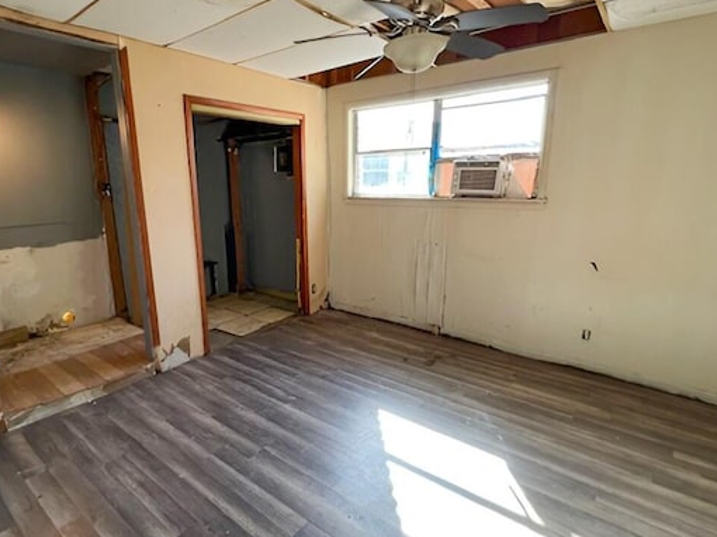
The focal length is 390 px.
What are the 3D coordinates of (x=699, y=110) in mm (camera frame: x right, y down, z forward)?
(2187, -1023, 2761)

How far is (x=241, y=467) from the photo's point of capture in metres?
2.11

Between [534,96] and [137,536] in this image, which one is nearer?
[137,536]

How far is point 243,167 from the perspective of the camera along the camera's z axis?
532 cm

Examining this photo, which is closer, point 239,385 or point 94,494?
point 94,494

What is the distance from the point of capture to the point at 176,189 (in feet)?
10.2

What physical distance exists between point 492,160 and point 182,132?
8.57 ft

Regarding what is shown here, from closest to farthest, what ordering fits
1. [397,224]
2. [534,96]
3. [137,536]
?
[137,536]
[534,96]
[397,224]

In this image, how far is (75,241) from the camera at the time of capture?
12.5 feet

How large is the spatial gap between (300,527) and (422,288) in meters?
2.69

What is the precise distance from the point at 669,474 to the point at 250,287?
469 cm

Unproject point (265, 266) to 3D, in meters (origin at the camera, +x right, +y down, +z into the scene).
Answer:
(-1.33, -0.03, 5.41)

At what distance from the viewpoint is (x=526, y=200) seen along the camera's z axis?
343 centimetres

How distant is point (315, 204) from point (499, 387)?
2.62 m

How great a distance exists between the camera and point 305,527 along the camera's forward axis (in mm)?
1764

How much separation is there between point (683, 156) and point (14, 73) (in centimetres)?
533

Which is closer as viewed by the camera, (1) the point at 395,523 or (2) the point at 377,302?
(1) the point at 395,523

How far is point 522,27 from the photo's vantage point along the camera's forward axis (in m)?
3.20

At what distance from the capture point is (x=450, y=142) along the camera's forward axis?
12.3 feet

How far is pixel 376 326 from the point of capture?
168 inches

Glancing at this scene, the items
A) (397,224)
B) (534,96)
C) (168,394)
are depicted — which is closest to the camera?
(168,394)

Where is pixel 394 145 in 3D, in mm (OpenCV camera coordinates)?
(346, -1254, 4068)

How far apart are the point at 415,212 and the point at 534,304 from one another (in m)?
1.37
